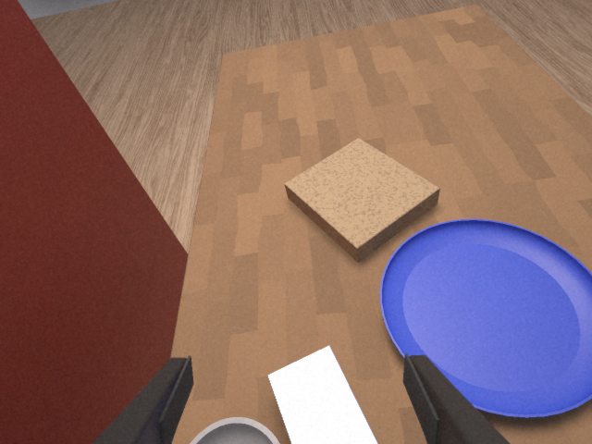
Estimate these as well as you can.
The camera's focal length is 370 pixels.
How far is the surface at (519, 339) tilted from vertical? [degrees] 90
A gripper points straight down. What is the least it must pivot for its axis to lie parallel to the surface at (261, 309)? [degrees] 90
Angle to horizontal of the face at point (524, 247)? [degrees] 22
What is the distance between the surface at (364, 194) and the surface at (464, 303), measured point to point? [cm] 15.4
